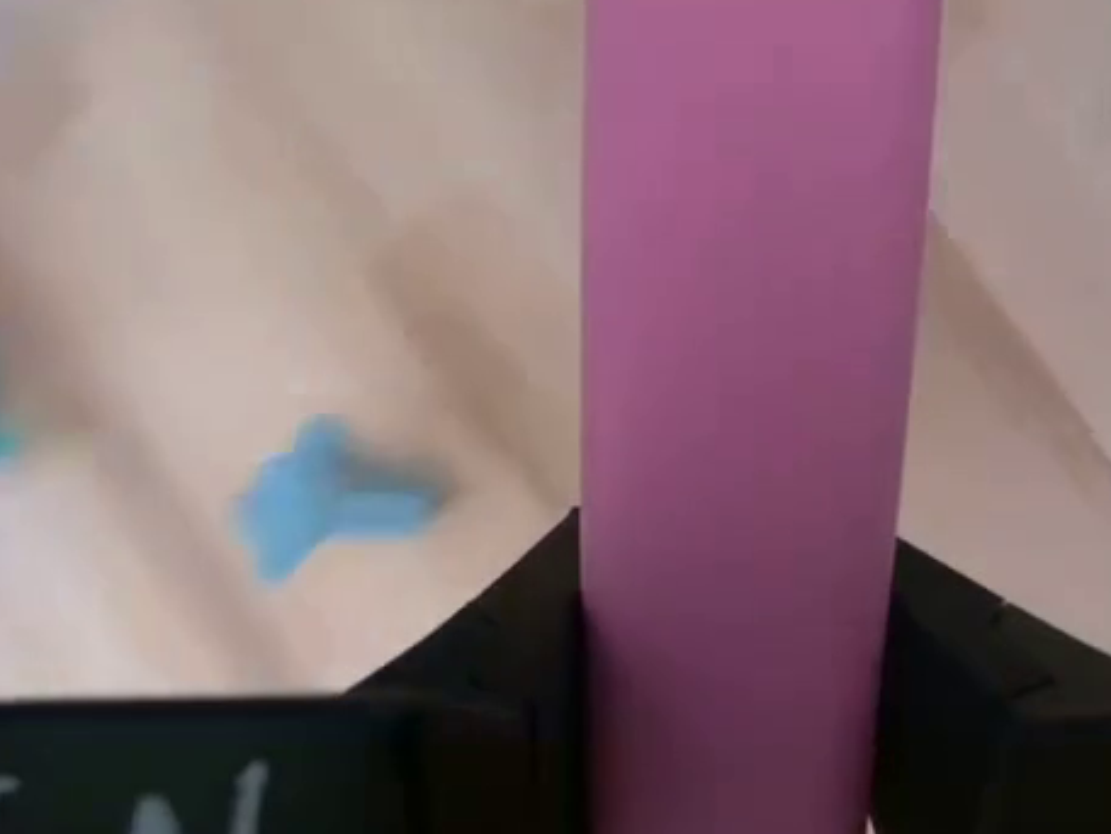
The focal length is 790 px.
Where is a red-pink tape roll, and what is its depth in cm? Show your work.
Position in the image: (759, 62)
Edges: (584, 400), (905, 405)
Size in the image = √((905 - 584)² + (405 - 400)²) = 321 px
Physical size ≈ 3.0 cm
Distance from the camera = focal length × physical size / size in the image = 790 × 3.0 / 321 = 7.4 cm
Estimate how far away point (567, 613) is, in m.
0.074
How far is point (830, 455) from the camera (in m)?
0.073
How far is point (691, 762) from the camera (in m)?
0.077
